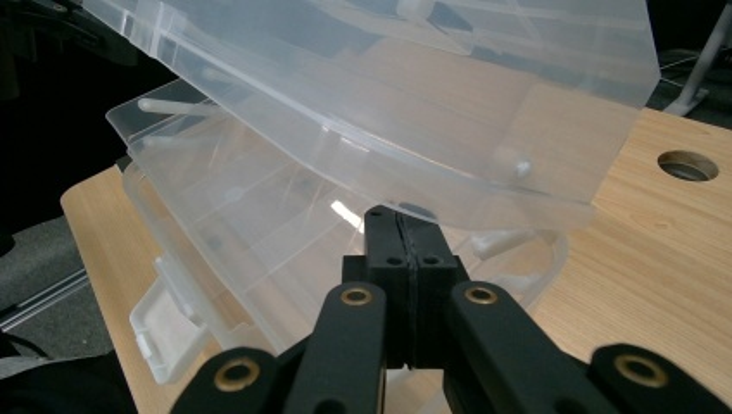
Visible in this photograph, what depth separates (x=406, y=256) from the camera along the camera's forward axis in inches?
3.37

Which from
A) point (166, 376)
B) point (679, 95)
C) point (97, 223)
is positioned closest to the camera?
point (166, 376)

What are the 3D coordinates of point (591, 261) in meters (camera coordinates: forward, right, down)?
(0.315, 0.192, 0.045)

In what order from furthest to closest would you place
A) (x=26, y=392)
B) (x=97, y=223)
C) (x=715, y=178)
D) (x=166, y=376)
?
(x=97, y=223) → (x=715, y=178) → (x=26, y=392) → (x=166, y=376)

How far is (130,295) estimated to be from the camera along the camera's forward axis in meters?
0.36

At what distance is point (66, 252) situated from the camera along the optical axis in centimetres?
137.6

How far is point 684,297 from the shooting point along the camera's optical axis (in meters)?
0.28

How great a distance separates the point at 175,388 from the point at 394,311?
282 mm

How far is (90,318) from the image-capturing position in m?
1.14

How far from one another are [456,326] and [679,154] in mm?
463

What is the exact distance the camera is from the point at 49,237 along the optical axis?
1.45 meters

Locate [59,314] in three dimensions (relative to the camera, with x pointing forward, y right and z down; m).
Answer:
(1.169, -0.960, 0.336)

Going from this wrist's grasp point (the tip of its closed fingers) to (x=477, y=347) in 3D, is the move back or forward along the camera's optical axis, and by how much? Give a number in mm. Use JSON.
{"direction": "back", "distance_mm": 53}

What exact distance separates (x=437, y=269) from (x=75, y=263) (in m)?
1.65

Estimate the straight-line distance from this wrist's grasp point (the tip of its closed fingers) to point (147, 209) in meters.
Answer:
0.27

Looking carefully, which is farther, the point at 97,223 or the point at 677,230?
the point at 97,223

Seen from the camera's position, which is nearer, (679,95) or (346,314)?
(346,314)

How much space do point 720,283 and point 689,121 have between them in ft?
0.75

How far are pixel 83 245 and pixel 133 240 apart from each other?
0.06 metres

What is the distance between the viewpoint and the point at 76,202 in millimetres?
481

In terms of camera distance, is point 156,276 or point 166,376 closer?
point 166,376

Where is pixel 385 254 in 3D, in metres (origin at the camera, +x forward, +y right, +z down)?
(0.086, 0.005, 0.011)

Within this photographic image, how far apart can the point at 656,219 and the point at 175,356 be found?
405 mm

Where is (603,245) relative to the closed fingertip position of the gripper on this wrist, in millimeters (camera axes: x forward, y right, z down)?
(212, 199, 25)

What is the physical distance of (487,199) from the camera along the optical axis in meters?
0.10

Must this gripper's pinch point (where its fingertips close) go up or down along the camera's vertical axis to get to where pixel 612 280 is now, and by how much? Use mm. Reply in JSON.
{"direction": "down", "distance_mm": 50}

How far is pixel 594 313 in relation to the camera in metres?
0.28
